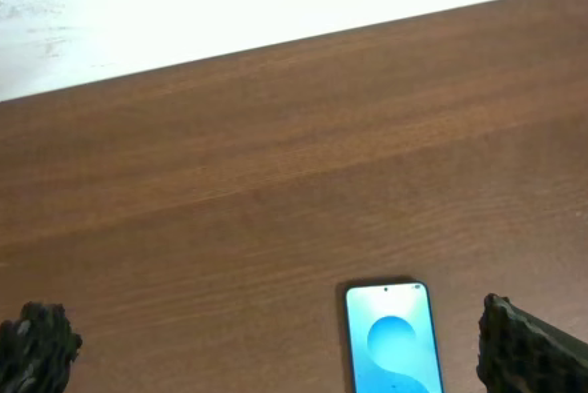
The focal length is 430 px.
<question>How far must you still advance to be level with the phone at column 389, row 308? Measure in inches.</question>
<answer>Estimated 8.6 in.</answer>
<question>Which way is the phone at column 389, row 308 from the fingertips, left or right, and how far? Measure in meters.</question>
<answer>For the phone at column 389, row 308: 0.097 m to the right.</answer>
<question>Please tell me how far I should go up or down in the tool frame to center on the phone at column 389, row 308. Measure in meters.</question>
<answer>The gripper's vertical error to the phone at column 389, row 308, expressed in its own frame, is 0.202 m down.</answer>
